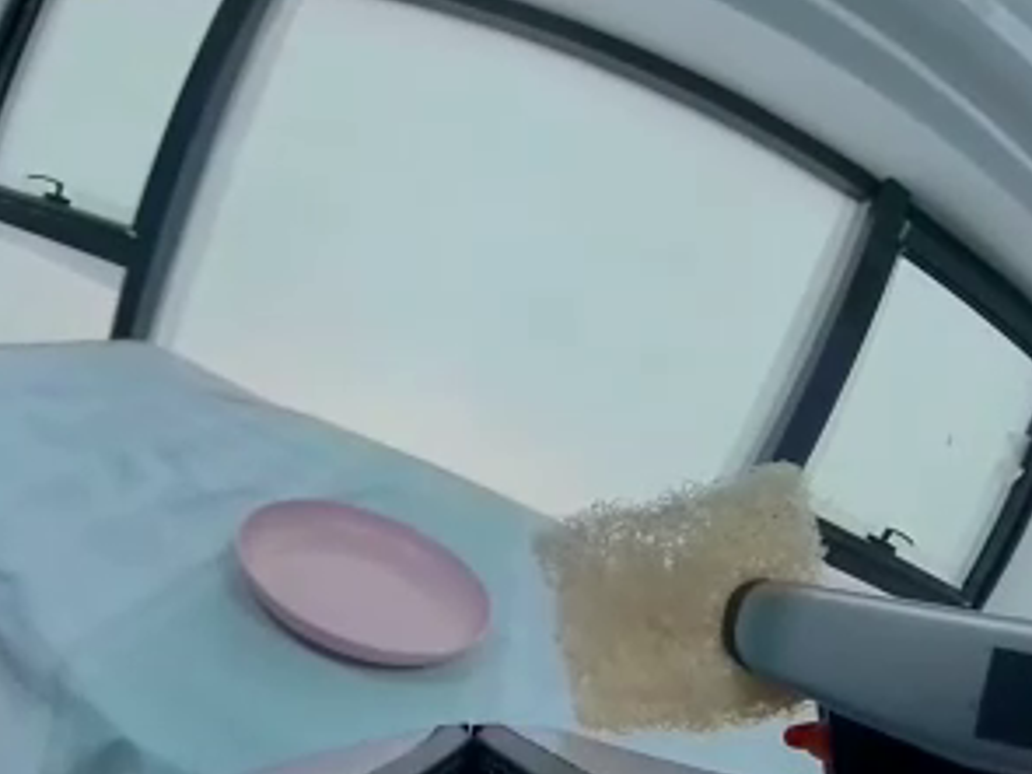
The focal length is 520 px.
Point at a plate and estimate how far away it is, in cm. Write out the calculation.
Pixel: (344, 572)
Opposite edges: (239, 541), (483, 629)
Size in pixels = √((483 − 239)² + (629 − 541)²) = 259 px
Actual size ≈ 24.2 cm
Distance from the camera = focal length × actual size ÷ size in pixels = 520 × 24.2 ÷ 259 = 48.6 cm
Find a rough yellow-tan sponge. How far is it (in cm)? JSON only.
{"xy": [648, 579], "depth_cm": 14.1}
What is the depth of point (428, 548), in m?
0.595
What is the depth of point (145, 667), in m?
0.297
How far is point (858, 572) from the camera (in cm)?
126.6
